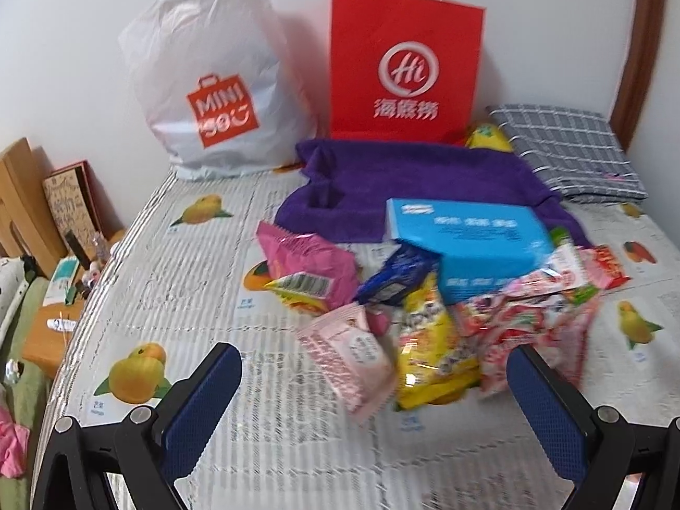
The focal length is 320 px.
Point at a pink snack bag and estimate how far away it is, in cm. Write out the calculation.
Location: (337, 340)
Edges: (326, 379), (378, 343)
Span in pixels = √((378 - 326)² + (379 - 343)²) = 63 px
True span ≈ 4.4 cm
Depth = focal length · true span / span in pixels = 320 · 4.4 / 63 = 22.3 cm
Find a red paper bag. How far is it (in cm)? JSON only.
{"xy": [404, 56], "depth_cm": 39.5}
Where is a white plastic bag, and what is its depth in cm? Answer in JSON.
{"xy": [216, 87], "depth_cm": 35.1}
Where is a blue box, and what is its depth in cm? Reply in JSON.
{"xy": [488, 244], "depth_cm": 26.1}
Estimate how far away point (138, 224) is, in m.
0.35
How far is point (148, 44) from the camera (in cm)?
27.7
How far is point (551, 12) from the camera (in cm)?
43.5
